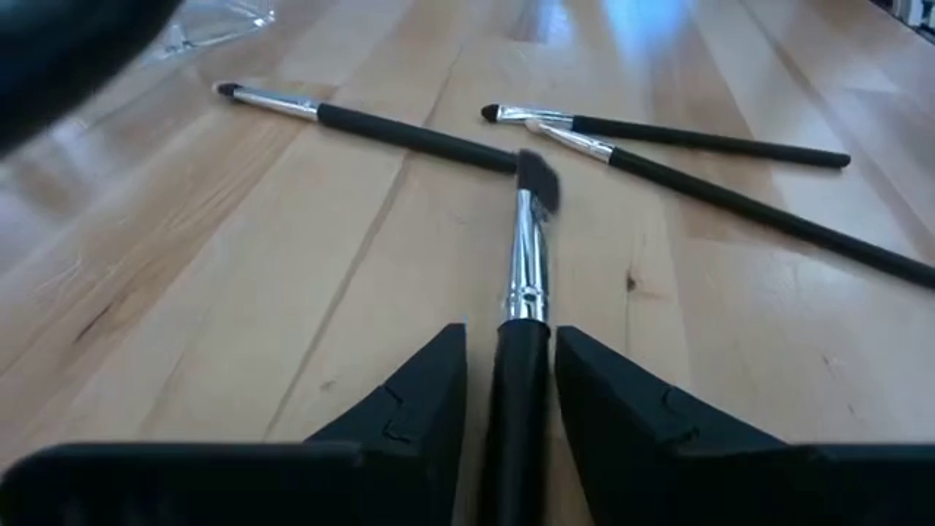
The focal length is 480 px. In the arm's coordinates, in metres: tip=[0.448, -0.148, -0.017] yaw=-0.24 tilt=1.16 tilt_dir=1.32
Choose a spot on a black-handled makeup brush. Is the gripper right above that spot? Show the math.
Black-handled makeup brush: pixel (525, 278)
Where the gripper would land: (514, 351)
Error right in the picture ≈ 0.004 m
Error up in the picture ≈ 0.023 m
Picture right, in the arm's axes = (cos(yaw), sin(yaw)) = (cos(-0.24), sin(-0.24)) = (0.971, -0.238)
Picture up, in the arm's axes = (-sin(yaw), cos(yaw)) = (0.238, 0.971)
Move = error right * picture right + error up * picture up = 0.004 * (0.971, -0.238) + 0.023 * (0.238, 0.971) = (0.009, 0.021) m
Target = tip + move = (0.448, -0.148) + (0.009, 0.021) = (0.457, -0.127) m
Length of the move = sqrt(0.009^2 + 0.021^2) = 0.023 m
Lined up (within 0.02 m)? 0.023 >= 0.02, so no
